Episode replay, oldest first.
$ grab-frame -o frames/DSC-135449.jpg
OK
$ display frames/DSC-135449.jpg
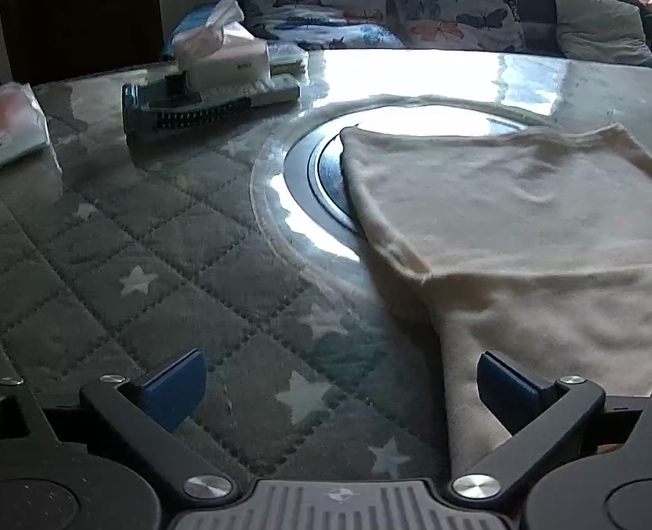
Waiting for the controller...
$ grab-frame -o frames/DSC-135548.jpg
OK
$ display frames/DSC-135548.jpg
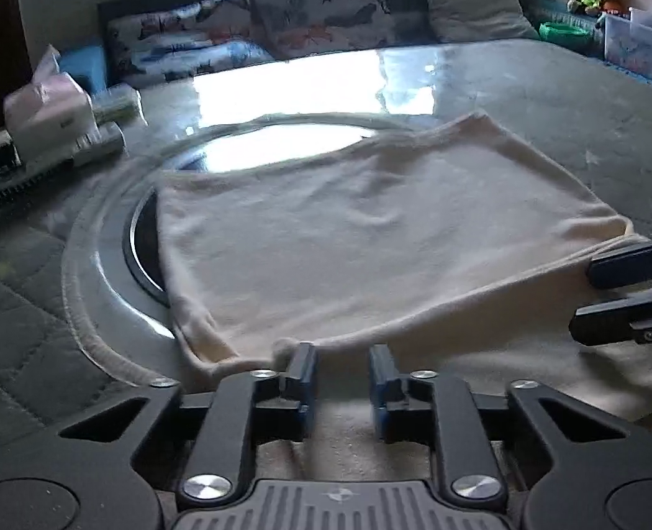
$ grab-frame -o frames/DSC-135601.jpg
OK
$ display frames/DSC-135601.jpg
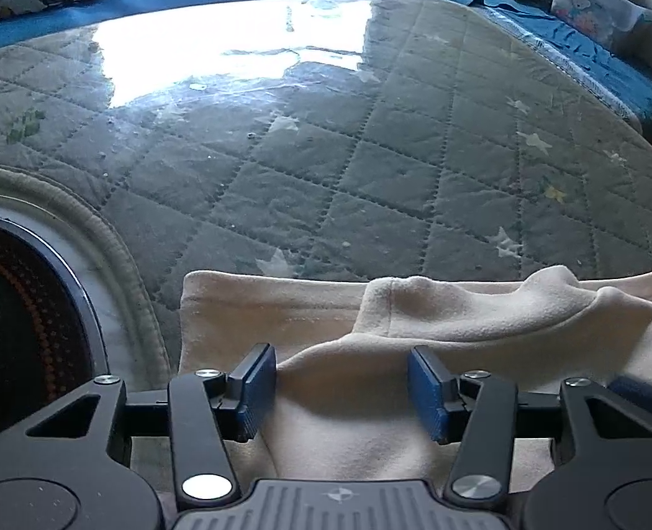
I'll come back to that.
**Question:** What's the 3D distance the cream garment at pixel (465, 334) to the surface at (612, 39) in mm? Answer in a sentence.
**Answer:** The distance is about 1934mm.

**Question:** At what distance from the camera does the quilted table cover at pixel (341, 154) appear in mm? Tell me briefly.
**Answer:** Around 273mm.

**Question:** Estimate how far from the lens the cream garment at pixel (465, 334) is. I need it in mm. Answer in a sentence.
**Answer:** The cream garment at pixel (465, 334) sits about 176mm away.

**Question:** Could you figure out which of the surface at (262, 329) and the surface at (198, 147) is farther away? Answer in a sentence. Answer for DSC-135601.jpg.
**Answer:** The surface at (198, 147) lies farther out.

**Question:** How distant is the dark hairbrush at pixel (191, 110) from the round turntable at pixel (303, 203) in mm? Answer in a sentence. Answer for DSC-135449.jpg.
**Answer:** It comes to 162mm.

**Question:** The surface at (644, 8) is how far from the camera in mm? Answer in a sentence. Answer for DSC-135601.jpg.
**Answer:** The surface at (644, 8) sits about 1291mm away.

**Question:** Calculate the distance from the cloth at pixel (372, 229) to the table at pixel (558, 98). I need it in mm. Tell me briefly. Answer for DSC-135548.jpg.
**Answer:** Looks like 355mm.

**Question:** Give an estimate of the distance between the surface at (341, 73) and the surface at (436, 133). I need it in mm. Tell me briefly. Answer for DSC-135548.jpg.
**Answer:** Looks like 220mm.

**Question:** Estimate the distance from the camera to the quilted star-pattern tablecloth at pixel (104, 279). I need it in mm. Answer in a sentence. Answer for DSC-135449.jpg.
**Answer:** Its depth is about 243mm.

